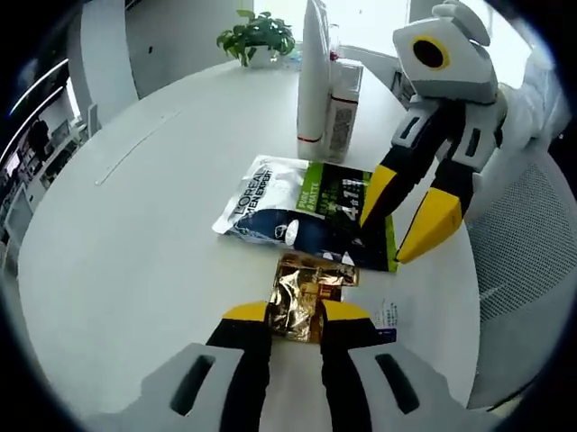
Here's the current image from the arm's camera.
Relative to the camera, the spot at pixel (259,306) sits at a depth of 95mm.
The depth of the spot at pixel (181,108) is 379mm.
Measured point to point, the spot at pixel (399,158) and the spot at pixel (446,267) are 122mm apart.
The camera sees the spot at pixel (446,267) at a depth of 138mm.
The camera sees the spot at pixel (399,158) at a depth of 116mm.
